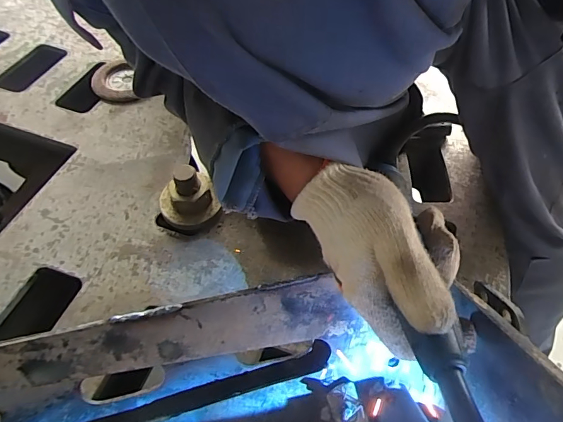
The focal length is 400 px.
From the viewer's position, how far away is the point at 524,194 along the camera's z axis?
45.2 centimetres

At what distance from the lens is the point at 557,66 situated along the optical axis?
1.066 ft

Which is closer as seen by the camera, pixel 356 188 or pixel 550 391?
pixel 550 391

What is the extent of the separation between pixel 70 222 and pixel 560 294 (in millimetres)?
657

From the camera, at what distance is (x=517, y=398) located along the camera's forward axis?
0.23 metres

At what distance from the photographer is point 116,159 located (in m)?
0.58

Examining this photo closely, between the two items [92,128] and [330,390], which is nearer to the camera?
[330,390]

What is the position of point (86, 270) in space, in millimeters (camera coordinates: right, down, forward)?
(-218, 64, 496)

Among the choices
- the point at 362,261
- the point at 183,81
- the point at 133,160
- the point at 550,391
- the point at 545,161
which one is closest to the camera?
the point at 550,391

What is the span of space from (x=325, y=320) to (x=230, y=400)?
4.15 inches

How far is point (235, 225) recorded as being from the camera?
0.52 meters

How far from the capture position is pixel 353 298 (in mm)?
264

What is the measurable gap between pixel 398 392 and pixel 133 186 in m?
0.40

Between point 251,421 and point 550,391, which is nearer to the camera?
point 550,391

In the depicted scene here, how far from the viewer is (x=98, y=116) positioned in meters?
0.62

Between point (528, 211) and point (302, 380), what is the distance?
333 mm

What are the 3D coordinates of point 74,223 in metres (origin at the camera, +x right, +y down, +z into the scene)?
(-0.249, 0.012, 0.527)

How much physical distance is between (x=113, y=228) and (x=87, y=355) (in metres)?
0.21

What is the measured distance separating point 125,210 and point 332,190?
0.35 m

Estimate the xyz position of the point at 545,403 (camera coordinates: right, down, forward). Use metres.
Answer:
(0.135, 0.098, 0.202)

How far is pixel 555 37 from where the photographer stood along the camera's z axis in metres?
0.31

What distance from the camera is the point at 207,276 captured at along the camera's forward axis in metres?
0.49

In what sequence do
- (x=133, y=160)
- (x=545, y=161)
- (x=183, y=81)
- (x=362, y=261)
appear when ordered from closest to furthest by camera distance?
1. (x=362, y=261)
2. (x=183, y=81)
3. (x=545, y=161)
4. (x=133, y=160)
